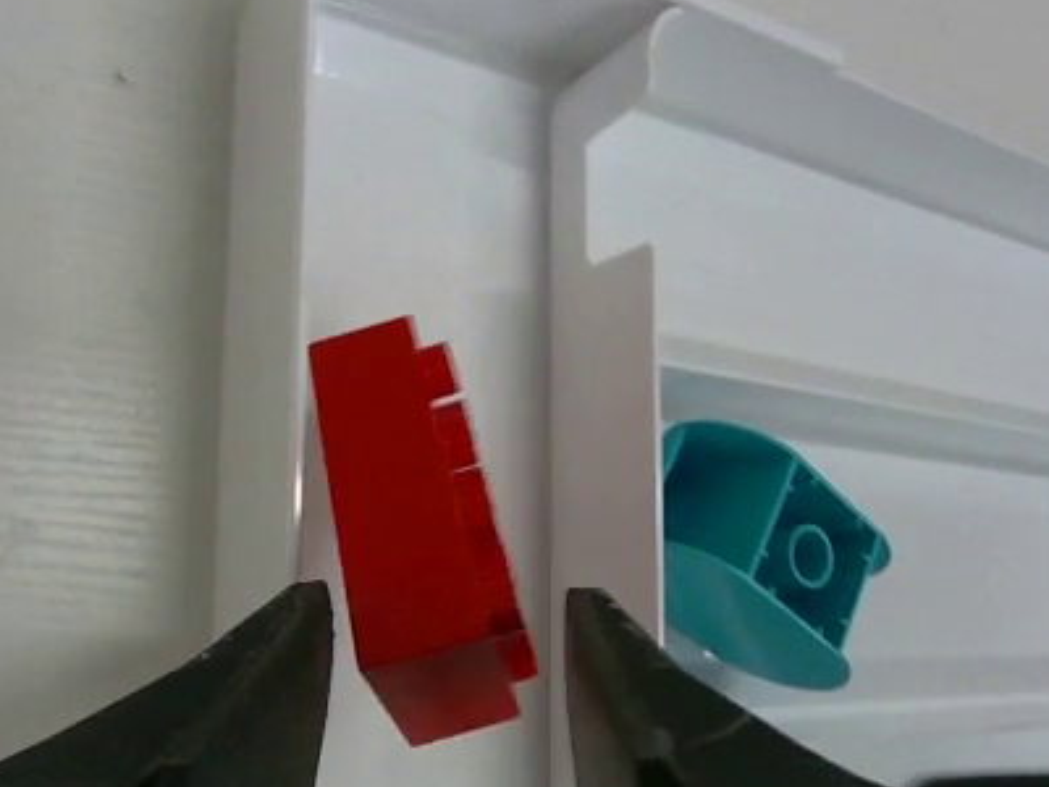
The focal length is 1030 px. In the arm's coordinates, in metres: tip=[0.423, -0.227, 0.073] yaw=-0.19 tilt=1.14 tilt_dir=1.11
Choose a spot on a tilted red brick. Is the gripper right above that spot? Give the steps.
Tilted red brick: pixel (415, 539)
Where the gripper would land: (461, 609)
Offset right in the image ≈ -0.004 m
Offset up in the image ≈ 0.010 m
Image right, in the arm's axes = (cos(yaw), sin(yaw)) = (cos(-0.19), sin(-0.19)) = (0.982, -0.189)
Image up, in the arm's axes = (-sin(yaw), cos(yaw)) = (0.189, 0.982)
Move = offset right · image right + offset up · image up = -0.004 · (0.982, -0.189) + 0.010 · (0.189, 0.982) = (-0.002, 0.011) m
Goal = tip + move = (0.423, -0.227) + (-0.002, 0.011) = (0.421, -0.216) m
Distance to move = √((-0.002)² + 0.011²) = 0.011 m
Lined up (within 0.02 m)? 0.011 < 0.02, so yes
